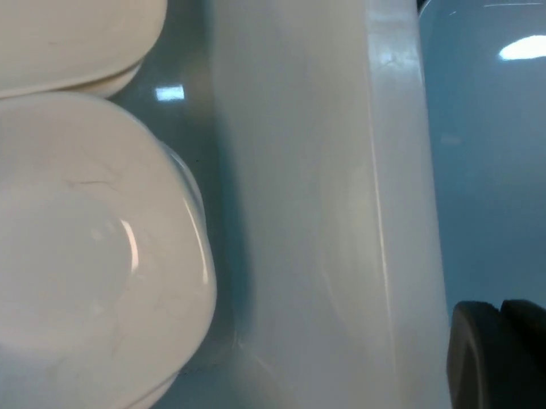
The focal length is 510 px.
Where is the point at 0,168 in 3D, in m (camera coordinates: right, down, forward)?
(-0.103, -0.013, 0.201)

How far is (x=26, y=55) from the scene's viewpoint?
218 millimetres

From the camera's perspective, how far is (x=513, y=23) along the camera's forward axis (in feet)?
1.07

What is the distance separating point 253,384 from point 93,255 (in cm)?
9.3

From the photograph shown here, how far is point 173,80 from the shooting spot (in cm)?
26.2

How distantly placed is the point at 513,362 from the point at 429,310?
4.6 cm

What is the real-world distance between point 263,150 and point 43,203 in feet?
0.29

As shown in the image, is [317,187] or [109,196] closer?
[317,187]

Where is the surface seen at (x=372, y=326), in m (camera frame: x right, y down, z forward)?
(0.028, 0.034, 0.142)

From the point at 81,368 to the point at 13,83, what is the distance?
11.5 cm

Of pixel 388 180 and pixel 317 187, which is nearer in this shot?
pixel 388 180

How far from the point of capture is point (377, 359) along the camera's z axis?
5.52 inches

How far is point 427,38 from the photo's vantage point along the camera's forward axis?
1.005 ft

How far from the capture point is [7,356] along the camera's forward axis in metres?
0.20

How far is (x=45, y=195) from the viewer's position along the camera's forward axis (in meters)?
0.21

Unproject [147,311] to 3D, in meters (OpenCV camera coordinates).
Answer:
(-0.051, 0.044, 0.211)

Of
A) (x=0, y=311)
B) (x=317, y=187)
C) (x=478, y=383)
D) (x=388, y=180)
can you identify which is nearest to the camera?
(x=478, y=383)

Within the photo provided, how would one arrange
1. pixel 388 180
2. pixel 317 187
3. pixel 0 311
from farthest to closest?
pixel 0 311 → pixel 317 187 → pixel 388 180

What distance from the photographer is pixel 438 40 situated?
0.31 meters

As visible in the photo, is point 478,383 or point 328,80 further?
point 328,80

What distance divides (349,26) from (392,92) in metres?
0.02

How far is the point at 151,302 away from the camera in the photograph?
0.21 metres

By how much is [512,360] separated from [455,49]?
26.3 cm
